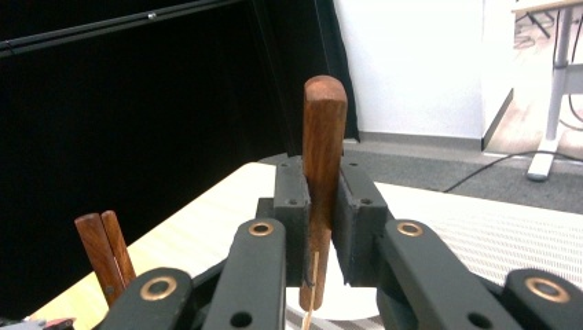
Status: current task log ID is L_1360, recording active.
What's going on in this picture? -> A dark gripper is holding an upright brown wooden handle above a light-coloured table, with a black curtain and a white wall behind it.
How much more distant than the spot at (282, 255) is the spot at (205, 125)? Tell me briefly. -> Estimated 1.33 metres.
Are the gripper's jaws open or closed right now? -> The jaws are closed around a wooden handle.
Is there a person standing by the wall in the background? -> No, nobody is there.
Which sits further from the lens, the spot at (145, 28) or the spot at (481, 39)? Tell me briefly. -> The spot at (481, 39), by depth.
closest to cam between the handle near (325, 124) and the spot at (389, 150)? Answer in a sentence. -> The handle near (325, 124) is nearer.
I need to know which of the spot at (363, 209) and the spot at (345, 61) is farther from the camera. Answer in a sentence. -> That's the spot at (345, 61).
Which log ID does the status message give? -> The log ID is L_1360.
